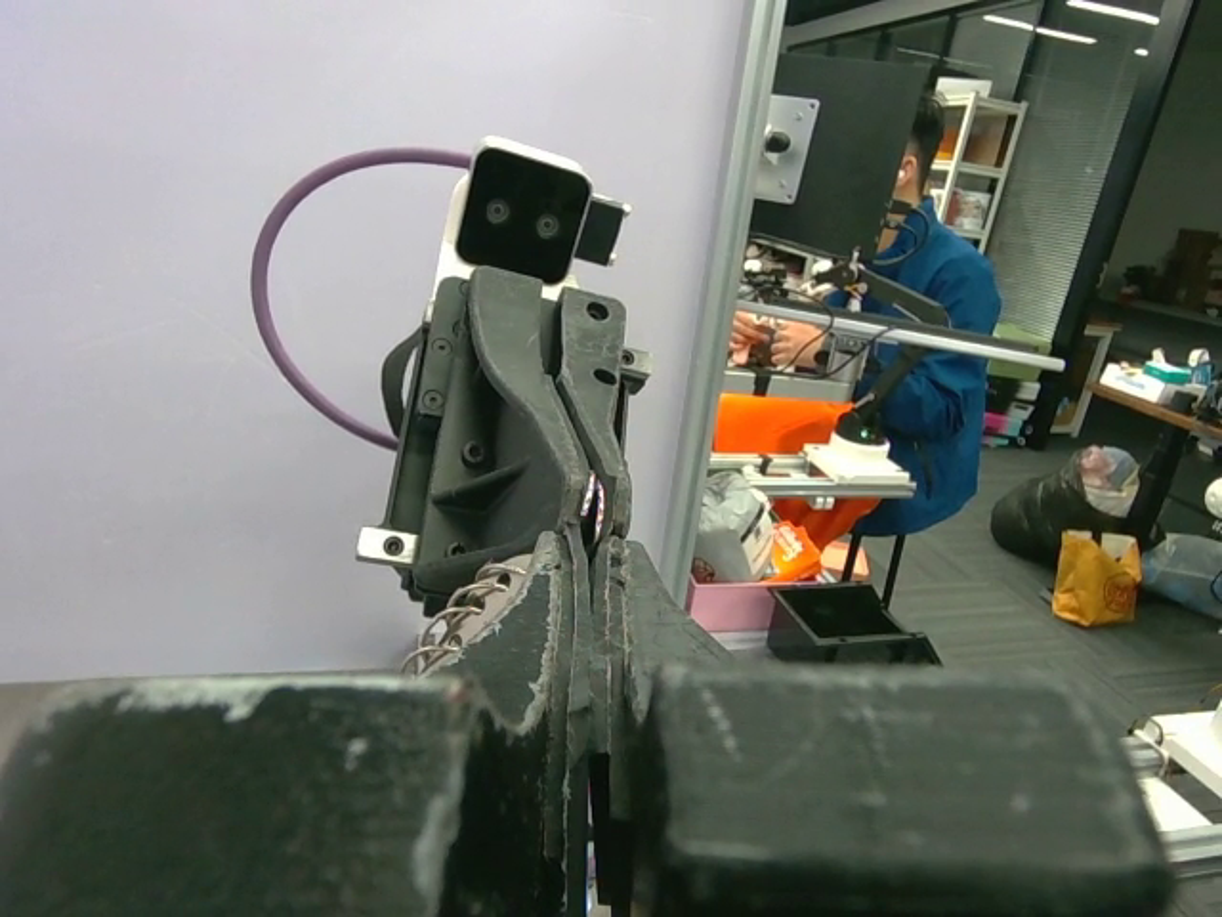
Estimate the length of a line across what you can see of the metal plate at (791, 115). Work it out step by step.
Physical span ≈ 11.2 cm
Edge pixels: (774, 200), (796, 98)
Span in the image = √((796 - 774)² + (200 - 98)²) = 104 px
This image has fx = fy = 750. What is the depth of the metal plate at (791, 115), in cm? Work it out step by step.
Depth = focal length × physical span / span in the image = 750 × 11.2 / 104 = 80.8 cm
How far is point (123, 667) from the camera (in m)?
0.768
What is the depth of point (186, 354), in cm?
68.1
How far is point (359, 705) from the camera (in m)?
0.033
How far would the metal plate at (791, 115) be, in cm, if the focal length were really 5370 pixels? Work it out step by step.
Depth = focal length × physical span / span in the image = 5370 × 11.2 / 104 = 578.3 cm
